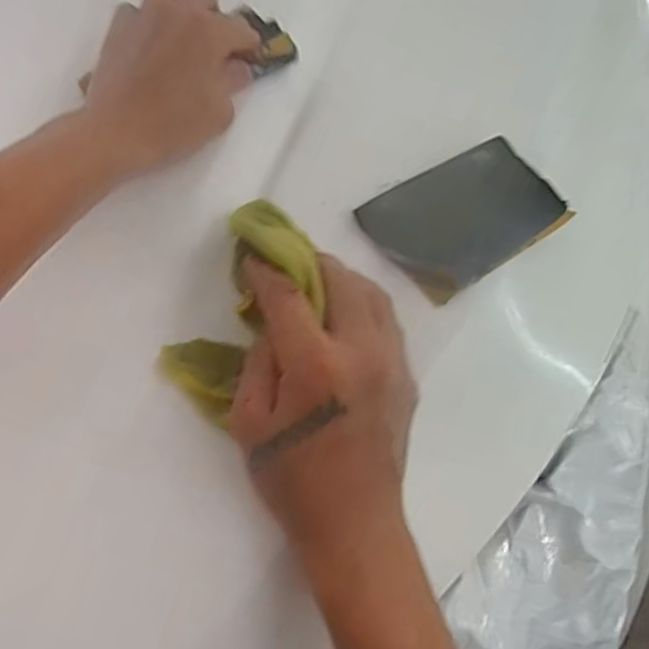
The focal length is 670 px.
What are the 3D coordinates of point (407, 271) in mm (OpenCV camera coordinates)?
(50, -32, 404)

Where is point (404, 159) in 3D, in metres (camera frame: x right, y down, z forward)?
(0.056, -0.116, 0.466)

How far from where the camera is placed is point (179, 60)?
0.385 metres

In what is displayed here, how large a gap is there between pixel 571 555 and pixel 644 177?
332 millimetres

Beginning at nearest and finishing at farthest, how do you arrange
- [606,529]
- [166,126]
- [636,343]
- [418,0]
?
[166,126], [606,529], [636,343], [418,0]

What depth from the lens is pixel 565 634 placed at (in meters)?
0.402

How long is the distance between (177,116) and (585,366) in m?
0.317

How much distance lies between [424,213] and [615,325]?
179 mm

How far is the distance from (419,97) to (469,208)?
4.80 inches

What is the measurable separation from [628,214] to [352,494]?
0.361 meters

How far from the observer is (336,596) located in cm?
29.3

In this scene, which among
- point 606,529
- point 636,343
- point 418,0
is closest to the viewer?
point 606,529

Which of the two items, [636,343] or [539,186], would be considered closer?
[539,186]

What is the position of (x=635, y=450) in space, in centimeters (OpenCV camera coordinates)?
(21.8, 8.8, 46.9)

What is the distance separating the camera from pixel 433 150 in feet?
1.541

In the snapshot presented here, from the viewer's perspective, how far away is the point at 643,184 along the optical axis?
0.561 metres

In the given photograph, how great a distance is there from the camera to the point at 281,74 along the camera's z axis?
49.2cm

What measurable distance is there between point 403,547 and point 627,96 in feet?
1.530

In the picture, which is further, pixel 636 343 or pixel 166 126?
pixel 636 343

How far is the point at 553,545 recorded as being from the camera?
0.410 m

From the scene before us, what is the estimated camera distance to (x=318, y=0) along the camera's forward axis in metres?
0.545

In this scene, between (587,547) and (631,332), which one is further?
(631,332)

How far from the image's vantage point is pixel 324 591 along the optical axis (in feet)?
0.968
